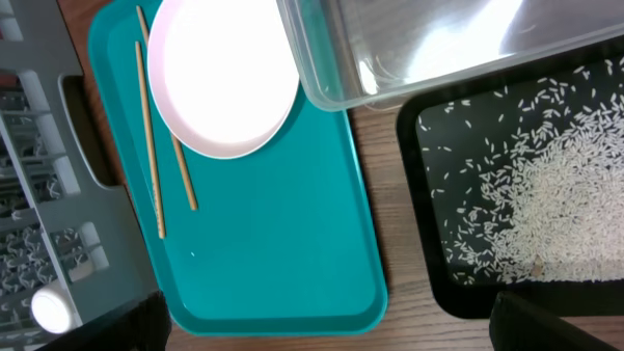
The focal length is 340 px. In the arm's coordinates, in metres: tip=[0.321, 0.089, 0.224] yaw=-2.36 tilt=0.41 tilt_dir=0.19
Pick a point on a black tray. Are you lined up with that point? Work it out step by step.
Black tray: at (623, 297)
Spot straight below the gripper: (416, 177)
Gap right in the picture ~ 0.160 m
Gap up in the picture ~ -0.080 m
Picture right, in the arm's axes = (cos(yaw), sin(yaw)) = (cos(-2.36), sin(-2.36)) = (-0.710, -0.704)
Picture up, in the arm's axes = (-sin(yaw), cos(yaw)) = (0.704, -0.710)
Move = gap right * picture right + gap up * picture up = 0.160 * (-0.710, -0.704) + (-0.080) * (0.704, -0.710) = (-0.170, -0.056) m
Goal = tip + move = (0.321, 0.089) + (-0.170, -0.056) = (0.151, 0.033) m
Length of the move = sqrt((-0.170)**2 + (-0.056)**2) = 0.179 m
Lined up (within 0.02 m)? 0.179 >= 0.02, so no
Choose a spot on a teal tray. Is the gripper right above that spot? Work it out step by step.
Teal tray: at (265, 259)
Spot straight below the gripper: (416, 177)
Gap right in the picture ~ -0.163 m
Gap up in the picture ~ -0.106 m
Picture right, in the arm's axes = (cos(yaw), sin(yaw)) = (cos(-2.36), sin(-2.36)) = (-0.710, -0.704)
Picture up, in the arm's axes = (-sin(yaw), cos(yaw)) = (0.704, -0.710)
Move = gap right * picture right + gap up * picture up = -0.163 * (-0.710, -0.704) + (-0.106) * (0.704, -0.710) = (0.041, 0.190) m
Goal = tip + move = (0.321, 0.089) + (0.041, 0.190) = (0.362, 0.279) m
Length of the move = sqrt(0.041**2 + 0.190**2) = 0.194 m
Lined up (within 0.02 m)? 0.194 >= 0.02, so no
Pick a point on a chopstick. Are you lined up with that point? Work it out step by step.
Chopstick: at (184, 166)
Spot straight below the gripper: (416, 177)
Gap right in the picture ~ -0.269 m
Gap up in the picture ~ -0.004 m
Picture right, in the arm's axes = (cos(yaw), sin(yaw)) = (cos(-2.36), sin(-2.36)) = (-0.710, -0.704)
Picture up, in the arm's axes = (-sin(yaw), cos(yaw)) = (0.704, -0.710)
Move = gap right * picture right + gap up * picture up = -0.269 * (-0.710, -0.704) + (-0.004) * (0.704, -0.710) = (0.188, 0.192) m
Goal = tip + move = (0.321, 0.089) + (0.188, 0.192) = (0.509, 0.281) m
Length of the move = sqrt(0.188**2 + 0.192**2) = 0.269 m
Lined up (within 0.02 m)? 0.269 >= 0.02, so no
